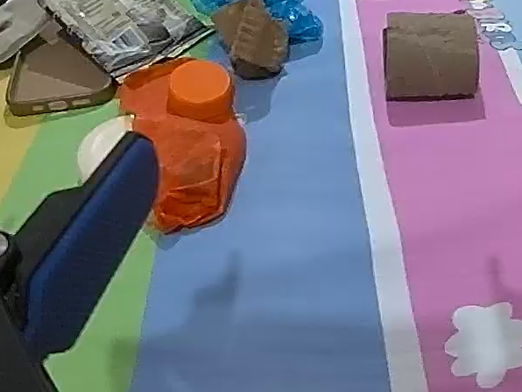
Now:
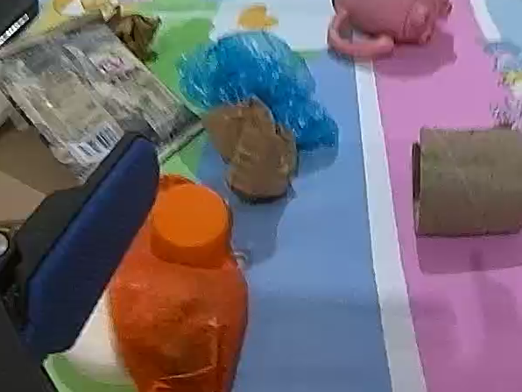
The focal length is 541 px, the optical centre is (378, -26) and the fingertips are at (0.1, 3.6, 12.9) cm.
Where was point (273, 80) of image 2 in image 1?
out of view
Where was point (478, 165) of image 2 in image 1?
[434, 35]
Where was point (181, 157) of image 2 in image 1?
[192, 52]
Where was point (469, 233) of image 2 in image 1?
[431, 97]
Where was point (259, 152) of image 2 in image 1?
[258, 26]
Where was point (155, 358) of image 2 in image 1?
[166, 175]
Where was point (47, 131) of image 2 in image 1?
[80, 30]
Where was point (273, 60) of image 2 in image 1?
out of view
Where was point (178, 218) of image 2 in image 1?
[190, 83]
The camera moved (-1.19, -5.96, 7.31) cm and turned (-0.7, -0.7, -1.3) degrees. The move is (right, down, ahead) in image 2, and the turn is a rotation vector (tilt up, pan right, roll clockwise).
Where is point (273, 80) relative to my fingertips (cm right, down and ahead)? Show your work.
In image 1: out of view, so can't triangulate
Depth by eye ≈ 30.6 cm
Right of the camera ≈ -6.1 cm
Down from the camera ≈ 6.2 cm
From the fingertips = (right, down, depth) - fingertips = (-6.1, 6.2, 30.6) - (0.1, 3.6, 12.9) = (-6.2, 2.6, 17.7) cm
Between the fingers? no
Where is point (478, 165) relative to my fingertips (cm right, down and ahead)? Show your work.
In image 1: (434, 35)
Lens distortion: too large to triangulate
Depth by eye ≈ 24.8 cm
Right of the camera ≈ 4.9 cm
Down from the camera ≈ 9.3 cm
From the fingertips = (right, down, depth) - fingertips = (4.9, 9.3, 24.8) - (0.1, 3.6, 12.9) = (4.8, 5.7, 11.9) cm
Between the fingers? no
